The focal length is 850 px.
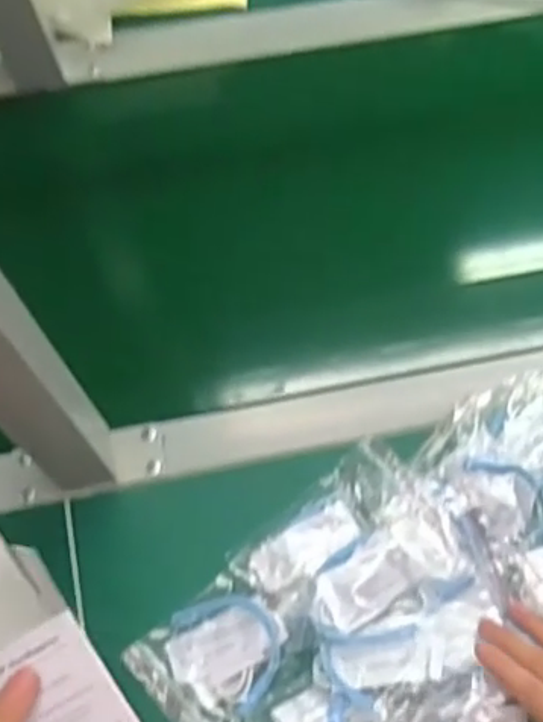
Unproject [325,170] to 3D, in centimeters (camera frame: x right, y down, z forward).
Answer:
(6.8, -21.5, 105.5)

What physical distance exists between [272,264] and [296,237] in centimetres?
4.6

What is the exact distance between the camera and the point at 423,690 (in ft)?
1.551

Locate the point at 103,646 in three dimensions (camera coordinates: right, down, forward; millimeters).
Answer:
(-107, 183, 536)

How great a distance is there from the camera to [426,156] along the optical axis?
1025 mm

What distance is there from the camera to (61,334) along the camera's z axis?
1069mm

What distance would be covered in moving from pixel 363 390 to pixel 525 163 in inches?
19.64

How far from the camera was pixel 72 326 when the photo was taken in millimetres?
1070

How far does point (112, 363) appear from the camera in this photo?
43.47 inches

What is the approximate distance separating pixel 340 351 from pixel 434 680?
27.86 inches

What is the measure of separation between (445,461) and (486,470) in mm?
30

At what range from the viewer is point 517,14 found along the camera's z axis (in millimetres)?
757

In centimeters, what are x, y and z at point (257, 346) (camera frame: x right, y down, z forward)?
(-1.6, -1.4, 115.1)

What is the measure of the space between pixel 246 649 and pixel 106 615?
9.9 centimetres

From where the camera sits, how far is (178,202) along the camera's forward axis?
1052mm

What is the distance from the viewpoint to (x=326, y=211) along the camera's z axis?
1081 millimetres

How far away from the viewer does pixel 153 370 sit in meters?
1.121

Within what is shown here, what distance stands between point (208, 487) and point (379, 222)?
22.99 inches
